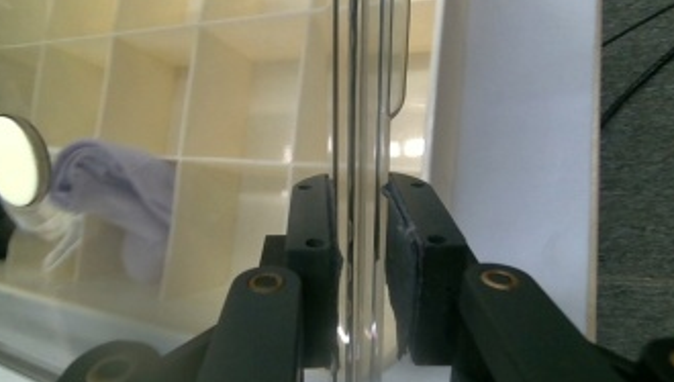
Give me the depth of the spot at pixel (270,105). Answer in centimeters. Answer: 23.8 cm
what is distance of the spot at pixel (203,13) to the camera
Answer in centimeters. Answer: 20.6 cm
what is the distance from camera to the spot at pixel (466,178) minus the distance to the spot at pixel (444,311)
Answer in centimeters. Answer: 11.7 cm
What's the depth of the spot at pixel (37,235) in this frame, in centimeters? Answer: 21.4 cm
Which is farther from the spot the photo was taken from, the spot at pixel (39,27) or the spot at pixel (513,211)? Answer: the spot at pixel (39,27)
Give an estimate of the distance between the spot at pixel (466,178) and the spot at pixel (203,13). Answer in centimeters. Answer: 14.4 cm
